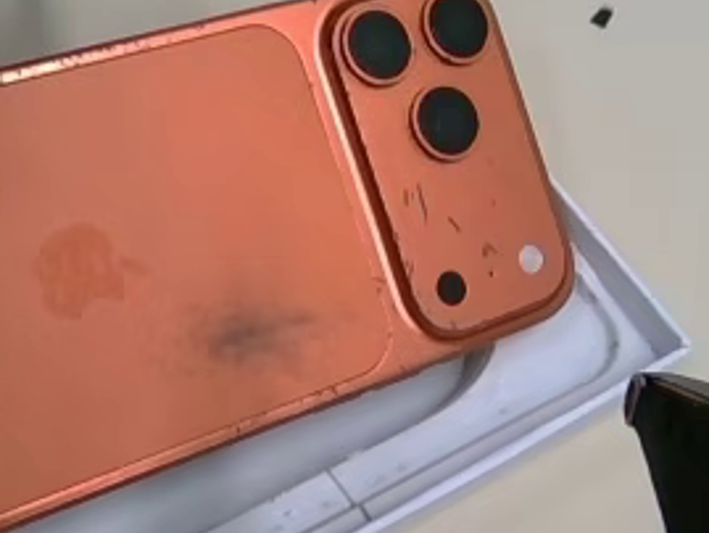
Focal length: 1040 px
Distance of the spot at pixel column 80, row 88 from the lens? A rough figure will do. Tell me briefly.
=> It's roughly 7 inches from the lens.
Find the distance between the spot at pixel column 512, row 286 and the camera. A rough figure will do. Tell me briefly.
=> 8 inches.
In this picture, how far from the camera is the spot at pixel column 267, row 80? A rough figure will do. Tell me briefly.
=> It's 8 inches away.
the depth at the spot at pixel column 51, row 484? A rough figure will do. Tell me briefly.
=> Roughly 6 inches from the viewpoint.
